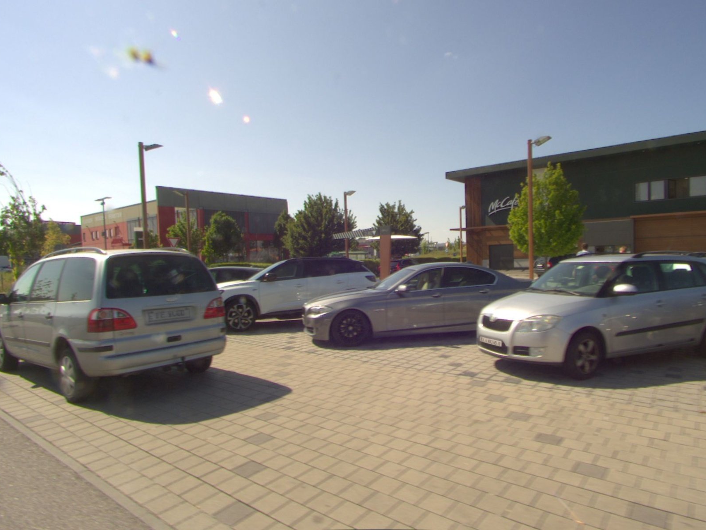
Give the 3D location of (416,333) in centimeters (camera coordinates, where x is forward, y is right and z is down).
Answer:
(793, 119, 121)

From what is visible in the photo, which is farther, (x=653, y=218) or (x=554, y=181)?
(x=653, y=218)

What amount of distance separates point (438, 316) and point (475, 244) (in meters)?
35.3

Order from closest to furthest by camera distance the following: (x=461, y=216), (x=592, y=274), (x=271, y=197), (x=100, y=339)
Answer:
1. (x=100, y=339)
2. (x=592, y=274)
3. (x=461, y=216)
4. (x=271, y=197)

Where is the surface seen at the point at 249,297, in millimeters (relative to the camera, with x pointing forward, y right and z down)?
(10058, -2371, 719)

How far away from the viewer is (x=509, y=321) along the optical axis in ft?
17.8

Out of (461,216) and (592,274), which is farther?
(461,216)

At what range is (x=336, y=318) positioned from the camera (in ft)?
25.3

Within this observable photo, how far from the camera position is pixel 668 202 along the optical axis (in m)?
31.5

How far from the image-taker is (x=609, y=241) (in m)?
33.1

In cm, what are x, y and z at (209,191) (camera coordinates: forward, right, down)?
(6803, -2189, -1079)

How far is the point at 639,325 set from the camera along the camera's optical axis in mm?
5351

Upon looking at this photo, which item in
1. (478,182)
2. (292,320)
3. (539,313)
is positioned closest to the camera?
(539,313)

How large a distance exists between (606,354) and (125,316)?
576 cm

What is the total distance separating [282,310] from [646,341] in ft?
24.2

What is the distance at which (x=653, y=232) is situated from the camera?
32.2 m

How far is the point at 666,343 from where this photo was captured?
5.51m

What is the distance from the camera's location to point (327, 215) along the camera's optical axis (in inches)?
1286

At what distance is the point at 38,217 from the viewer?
20.2 metres

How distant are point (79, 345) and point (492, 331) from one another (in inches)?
193

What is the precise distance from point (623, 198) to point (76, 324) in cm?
3802

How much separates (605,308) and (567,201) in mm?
13581

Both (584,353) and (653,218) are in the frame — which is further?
(653,218)
